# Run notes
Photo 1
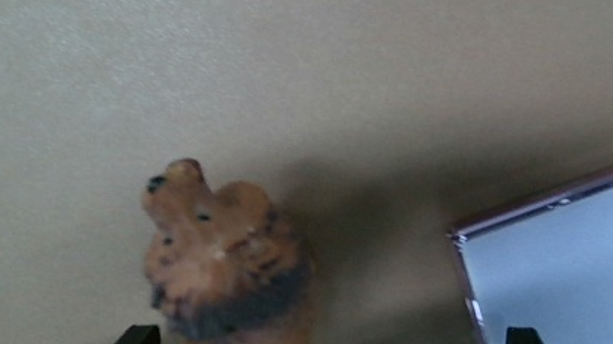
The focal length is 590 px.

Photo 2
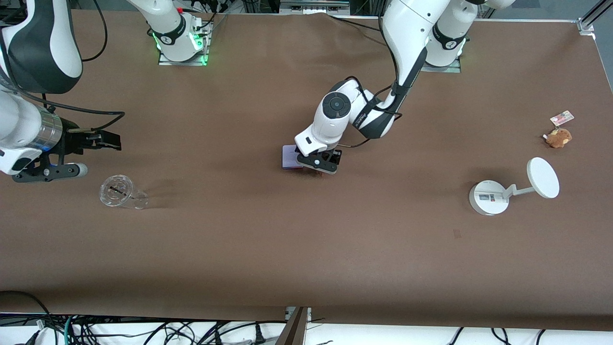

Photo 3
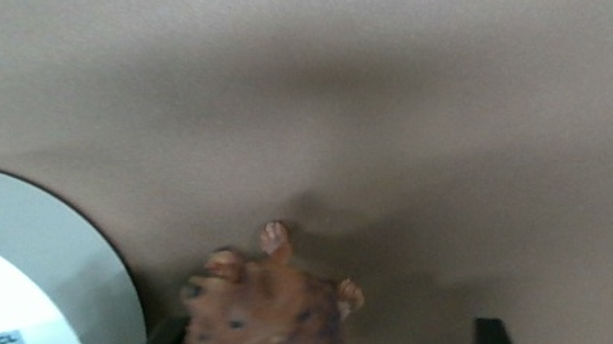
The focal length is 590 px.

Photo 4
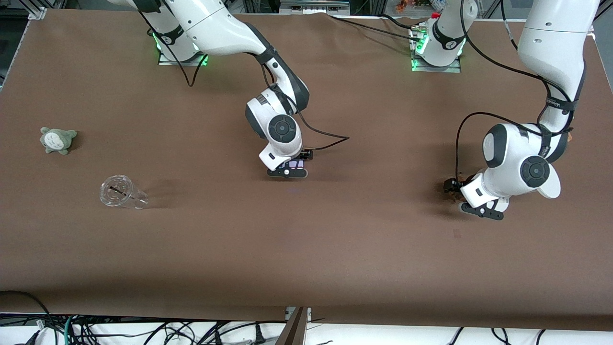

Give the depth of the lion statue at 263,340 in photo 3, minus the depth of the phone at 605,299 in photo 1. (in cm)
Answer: -5.9 cm.
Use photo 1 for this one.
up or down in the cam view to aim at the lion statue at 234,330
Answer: Up.
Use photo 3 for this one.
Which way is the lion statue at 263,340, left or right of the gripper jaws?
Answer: Left.
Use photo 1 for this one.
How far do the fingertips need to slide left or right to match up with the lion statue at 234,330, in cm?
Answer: Left by 1.9 cm.
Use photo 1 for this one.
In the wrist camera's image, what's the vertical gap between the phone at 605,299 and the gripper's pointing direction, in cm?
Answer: Up by 0.5 cm.
